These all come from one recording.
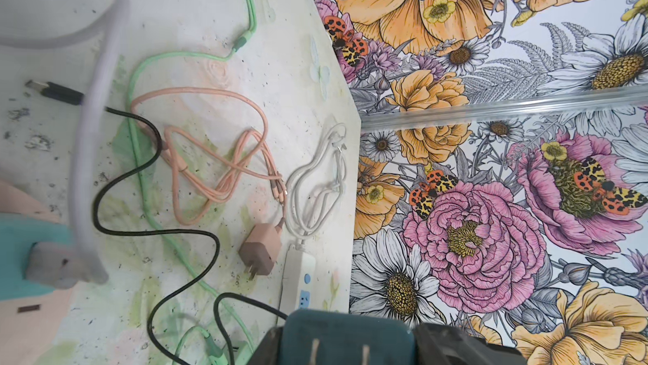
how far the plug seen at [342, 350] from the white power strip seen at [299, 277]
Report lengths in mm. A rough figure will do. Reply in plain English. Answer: They're about 343 millimeters apart.
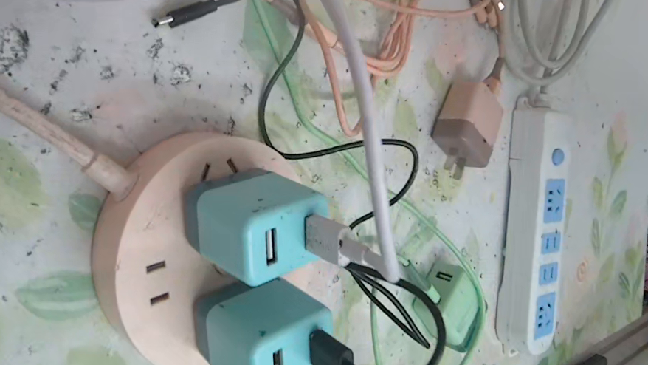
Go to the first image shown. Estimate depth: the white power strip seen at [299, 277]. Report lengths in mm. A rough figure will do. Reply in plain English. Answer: Approximately 405 millimeters.
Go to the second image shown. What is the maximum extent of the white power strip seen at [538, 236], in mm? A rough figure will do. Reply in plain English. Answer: Probably 184 millimeters.
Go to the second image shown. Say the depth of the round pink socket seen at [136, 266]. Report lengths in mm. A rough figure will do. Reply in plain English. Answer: The depth is 195 millimeters.
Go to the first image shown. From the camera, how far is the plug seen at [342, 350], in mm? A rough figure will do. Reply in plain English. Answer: About 79 millimeters from the camera.
